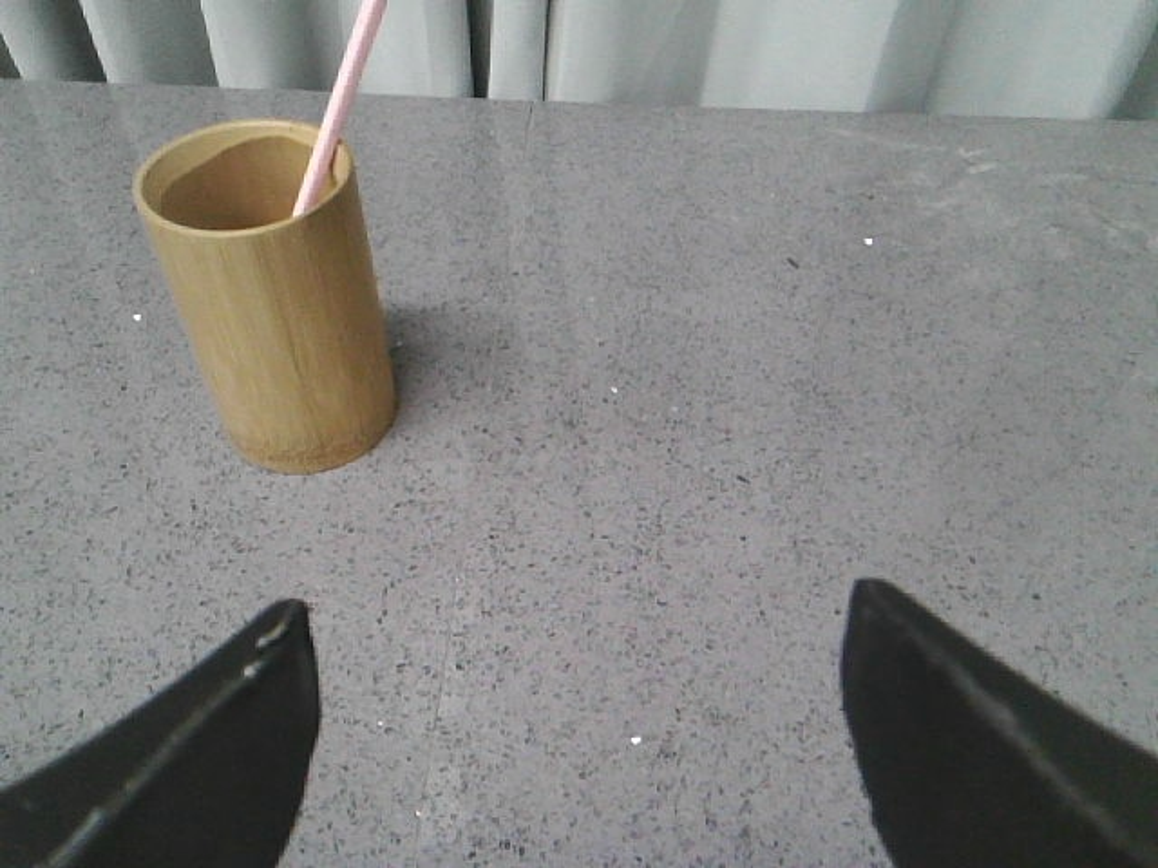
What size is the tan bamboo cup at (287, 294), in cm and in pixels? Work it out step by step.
Actual span ≈ 14.9 cm
Edges: (222, 125), (351, 461)
Span in pixels = √((351 - 222)² + (461 - 125)²) = 360 px
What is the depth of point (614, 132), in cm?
62.5
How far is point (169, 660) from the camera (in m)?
0.336
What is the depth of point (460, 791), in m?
0.305
